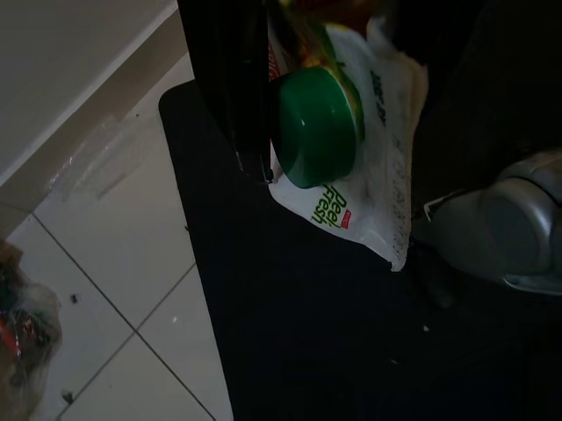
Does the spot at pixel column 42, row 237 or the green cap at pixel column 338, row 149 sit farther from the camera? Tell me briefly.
The more distant is the spot at pixel column 42, row 237.
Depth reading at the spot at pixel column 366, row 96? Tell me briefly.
It's 66 millimetres away.
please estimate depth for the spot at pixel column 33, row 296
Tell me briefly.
It's 665 millimetres away.
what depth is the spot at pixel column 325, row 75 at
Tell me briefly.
I'd estimate 72 millimetres.
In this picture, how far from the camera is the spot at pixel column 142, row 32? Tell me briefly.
It's 686 millimetres away.
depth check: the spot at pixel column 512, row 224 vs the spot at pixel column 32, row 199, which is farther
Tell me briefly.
The spot at pixel column 32, row 199 is farther.
